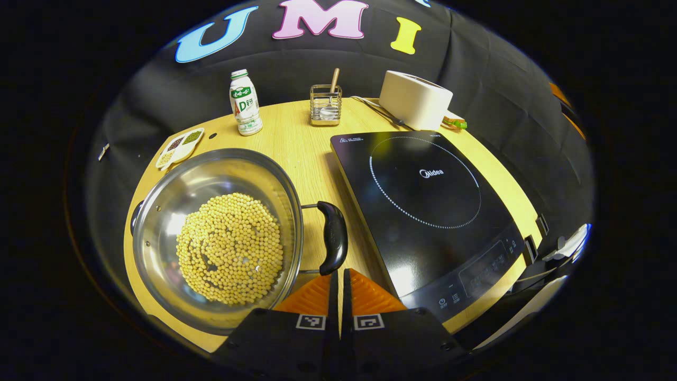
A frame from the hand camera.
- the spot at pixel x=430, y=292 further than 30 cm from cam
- No
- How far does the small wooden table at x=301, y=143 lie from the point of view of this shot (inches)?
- Around 13.9 in
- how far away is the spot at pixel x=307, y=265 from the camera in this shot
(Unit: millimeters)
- Around 192 mm
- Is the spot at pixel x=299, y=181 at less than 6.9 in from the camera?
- No
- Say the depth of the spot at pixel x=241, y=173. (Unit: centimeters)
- Around 22.2 cm
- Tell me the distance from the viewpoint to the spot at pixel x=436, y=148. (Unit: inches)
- Around 10.5 in
